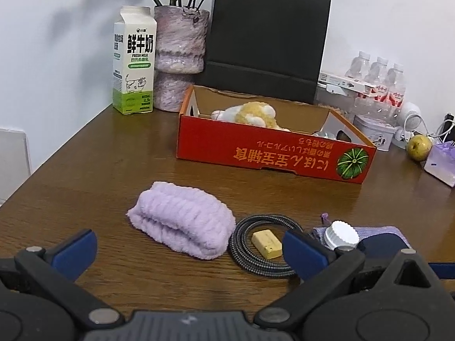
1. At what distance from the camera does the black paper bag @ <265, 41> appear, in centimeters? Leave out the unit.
57
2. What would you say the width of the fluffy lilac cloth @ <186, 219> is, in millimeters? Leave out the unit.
61
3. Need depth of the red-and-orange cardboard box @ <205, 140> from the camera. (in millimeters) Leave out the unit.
420
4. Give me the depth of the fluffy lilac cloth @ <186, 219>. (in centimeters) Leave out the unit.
24
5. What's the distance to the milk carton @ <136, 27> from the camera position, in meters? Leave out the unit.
0.53
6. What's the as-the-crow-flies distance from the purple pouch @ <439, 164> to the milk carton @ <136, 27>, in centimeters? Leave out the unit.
74
